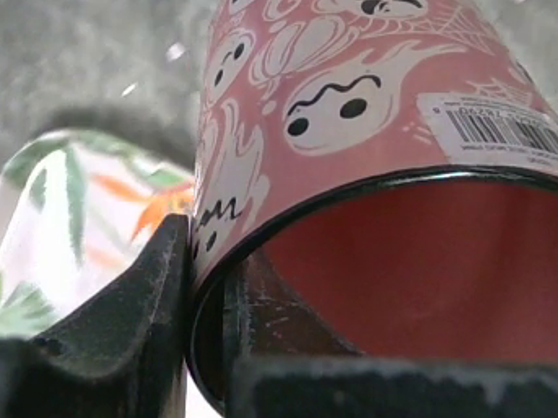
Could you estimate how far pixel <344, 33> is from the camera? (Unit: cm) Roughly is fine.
13 centimeters
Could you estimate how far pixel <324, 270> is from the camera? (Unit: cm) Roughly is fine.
17 centimeters
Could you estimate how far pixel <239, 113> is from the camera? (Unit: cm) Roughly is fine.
13 centimeters
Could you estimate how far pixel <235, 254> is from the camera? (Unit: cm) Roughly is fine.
10 centimeters
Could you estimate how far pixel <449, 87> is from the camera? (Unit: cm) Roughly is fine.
11 centimeters
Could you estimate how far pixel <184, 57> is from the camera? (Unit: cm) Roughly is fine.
30 centimeters
